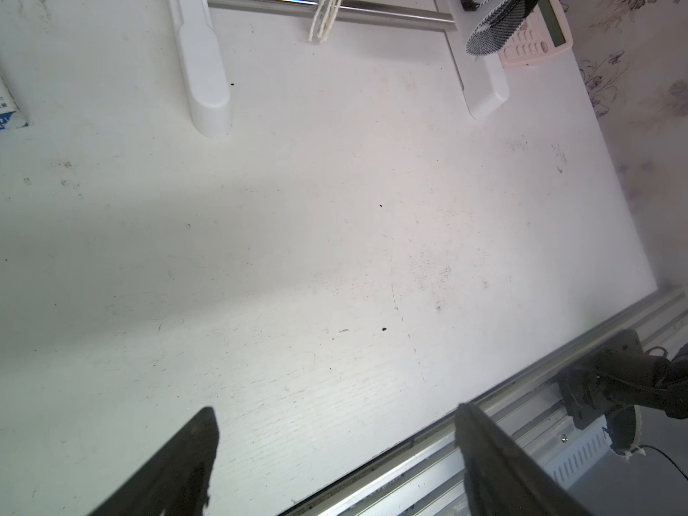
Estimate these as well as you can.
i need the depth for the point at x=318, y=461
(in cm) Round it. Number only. 26
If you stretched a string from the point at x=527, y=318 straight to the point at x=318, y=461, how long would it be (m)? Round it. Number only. 0.31
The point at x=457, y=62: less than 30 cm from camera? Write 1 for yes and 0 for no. 0
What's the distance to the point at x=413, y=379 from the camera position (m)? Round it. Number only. 0.31
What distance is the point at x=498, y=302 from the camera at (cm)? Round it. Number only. 38
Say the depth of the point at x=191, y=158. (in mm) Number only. 261
